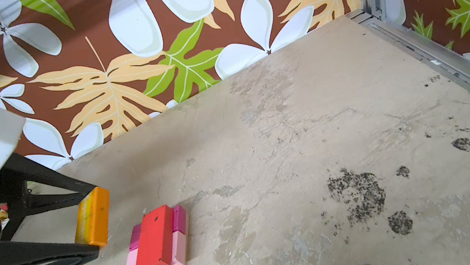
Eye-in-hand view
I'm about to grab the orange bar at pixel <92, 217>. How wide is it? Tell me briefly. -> Roughly 28 millimeters.
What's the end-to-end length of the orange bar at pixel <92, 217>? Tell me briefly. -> Probably 52 millimeters.
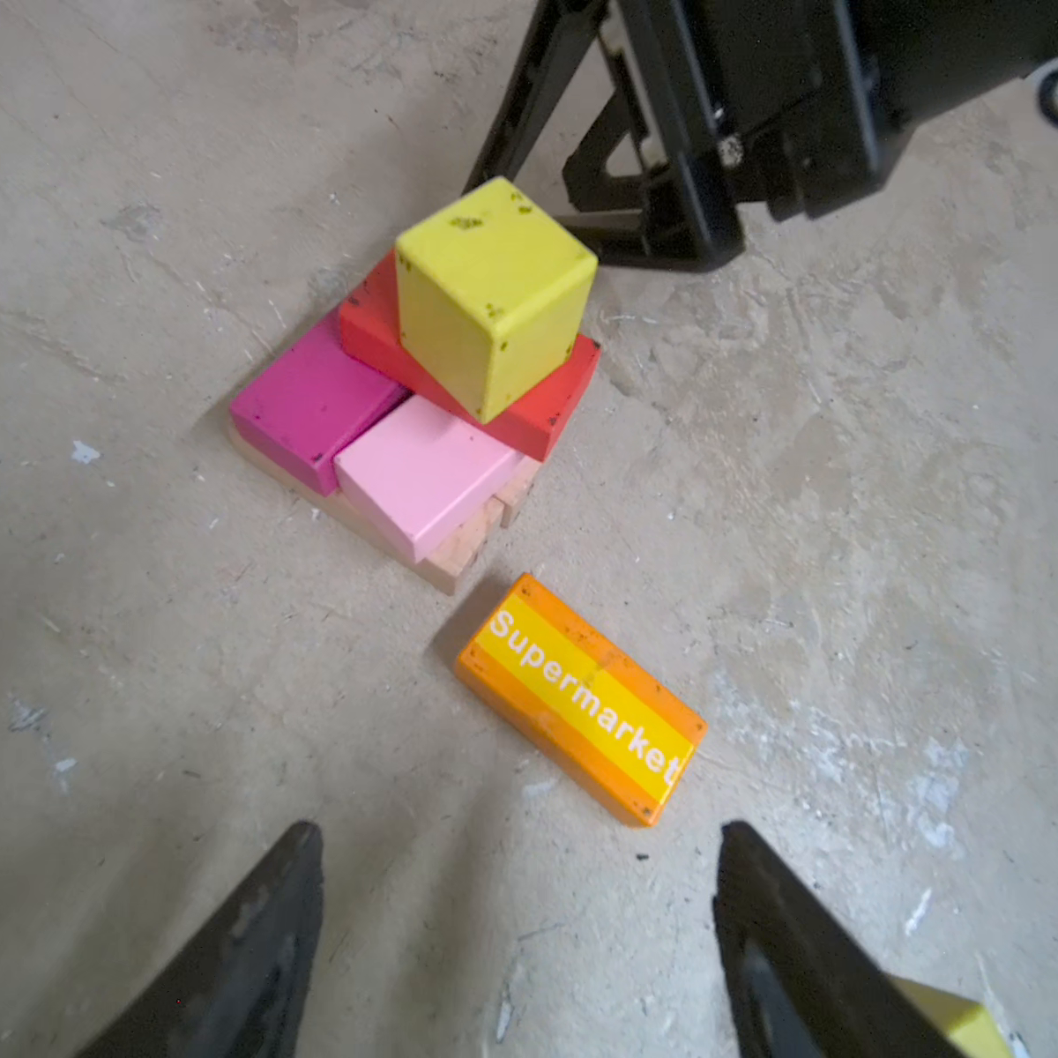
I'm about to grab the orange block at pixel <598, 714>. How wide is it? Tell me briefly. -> Roughly 30 millimeters.
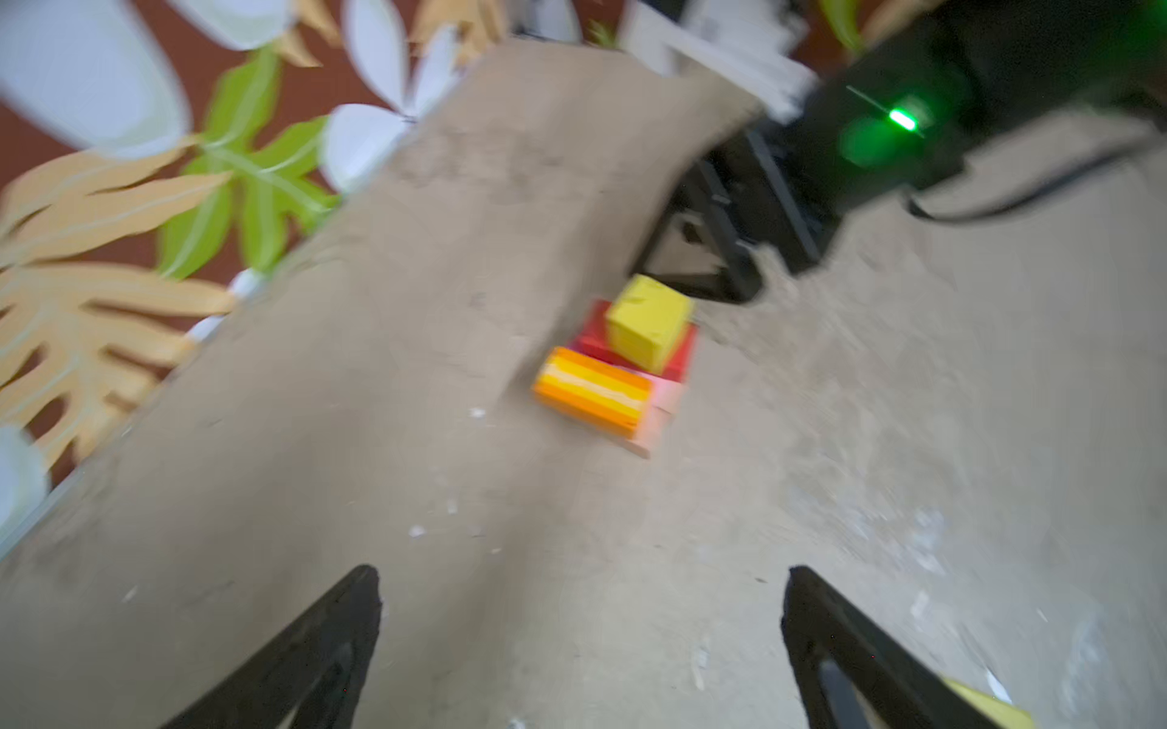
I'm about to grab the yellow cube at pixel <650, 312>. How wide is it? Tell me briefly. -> Roughly 36 millimeters.
